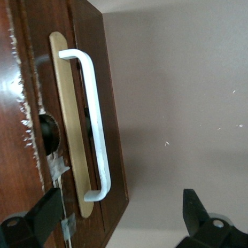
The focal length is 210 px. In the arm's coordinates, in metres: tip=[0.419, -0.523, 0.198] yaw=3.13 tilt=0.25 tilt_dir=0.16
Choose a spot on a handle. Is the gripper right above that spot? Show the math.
Handle: at (93, 125)
Going straight down, the gripper lands at: (159, 141)
Error right in the image: about -0.050 m
Error up in the image: about 0.049 m
Image right, in the arm's axes = (cos(yaw), sin(yaw)) = (cos(3.13), sin(3.13)) = (-1.000, 0.012)
Image up, in the arm's axes = (-sin(yaw), cos(yaw)) = (-0.012, -1.000)
Move = error right * image right + error up * image up = -0.050 * (-1.000, 0.012) + 0.049 * (-0.012, -1.000) = (0.049, -0.050) m
Target = tip + move = (0.419, -0.523) + (0.049, -0.050) = (0.468, -0.573) m
Distance to move = sqrt(0.049^2 + (-0.050)^2) = 0.070 m
Lined up (within 0.02 m)? 0.070 >= 0.02, so no
